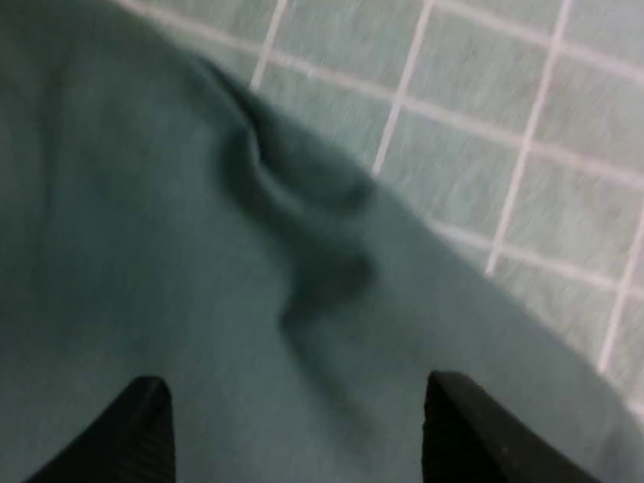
The distance between the lens and point (634, 227) is 232 millimetres.
The distance from the camera to point (239, 35) is 208 millimetres.
Between point (239, 35) and point (495, 169), the distance is 89 millimetres.
The depth of point (370, 410) is 219 millimetres.
Point (216, 167) and point (242, 454) sit about 87 millimetres from each other.
The camera is separated from point (562, 371) by 230 millimetres.
